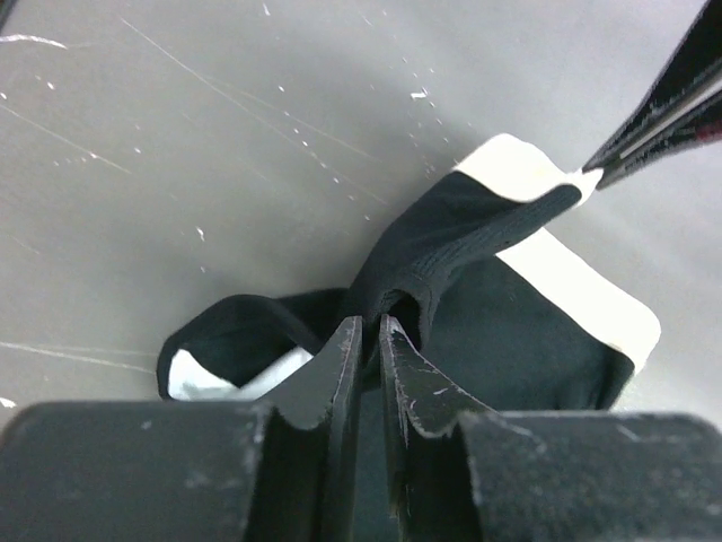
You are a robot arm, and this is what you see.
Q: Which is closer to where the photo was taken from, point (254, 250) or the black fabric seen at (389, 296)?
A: The black fabric seen at (389, 296)
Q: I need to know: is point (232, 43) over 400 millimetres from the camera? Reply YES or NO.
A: NO
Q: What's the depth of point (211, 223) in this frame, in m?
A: 0.233 metres
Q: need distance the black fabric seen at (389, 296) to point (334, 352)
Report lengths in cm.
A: 3.9 centimetres
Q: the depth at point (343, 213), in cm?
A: 25.4 centimetres
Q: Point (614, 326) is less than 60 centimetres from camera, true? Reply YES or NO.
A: YES
